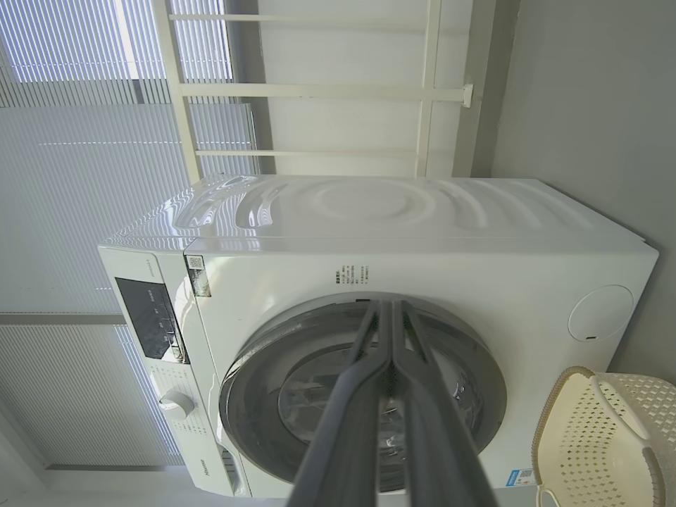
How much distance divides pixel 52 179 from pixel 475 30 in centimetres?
162.3

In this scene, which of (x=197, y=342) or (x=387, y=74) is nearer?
(x=197, y=342)

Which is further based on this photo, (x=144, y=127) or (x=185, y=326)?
(x=144, y=127)

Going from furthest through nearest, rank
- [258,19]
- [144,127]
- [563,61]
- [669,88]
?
[144,127] → [258,19] → [563,61] → [669,88]

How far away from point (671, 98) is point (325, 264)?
0.555 meters

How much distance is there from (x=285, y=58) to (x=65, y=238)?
1.179 meters

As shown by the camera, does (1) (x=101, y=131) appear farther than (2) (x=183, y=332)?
Yes

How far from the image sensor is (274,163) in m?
1.272

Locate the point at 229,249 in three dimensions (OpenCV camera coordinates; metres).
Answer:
(-0.139, -0.005, 0.472)

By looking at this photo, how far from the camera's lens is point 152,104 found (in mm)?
1281

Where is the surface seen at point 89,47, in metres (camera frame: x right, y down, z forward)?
(-0.827, -0.687, 1.214)

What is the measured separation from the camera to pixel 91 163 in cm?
138.7

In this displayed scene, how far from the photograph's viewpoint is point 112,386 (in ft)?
6.293

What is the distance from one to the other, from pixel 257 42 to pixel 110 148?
689 millimetres

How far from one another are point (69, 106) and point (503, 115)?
150.2 centimetres

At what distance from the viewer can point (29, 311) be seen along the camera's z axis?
172.2 cm

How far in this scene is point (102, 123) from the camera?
1328mm

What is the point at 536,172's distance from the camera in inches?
33.23

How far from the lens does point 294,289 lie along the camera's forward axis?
47.9cm

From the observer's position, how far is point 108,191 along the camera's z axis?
143.4 centimetres

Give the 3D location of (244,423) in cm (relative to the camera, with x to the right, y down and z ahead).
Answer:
(-13.8, 25.6, 53.9)

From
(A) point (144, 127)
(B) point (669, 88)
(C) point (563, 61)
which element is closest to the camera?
(B) point (669, 88)

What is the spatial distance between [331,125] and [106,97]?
2.624 feet
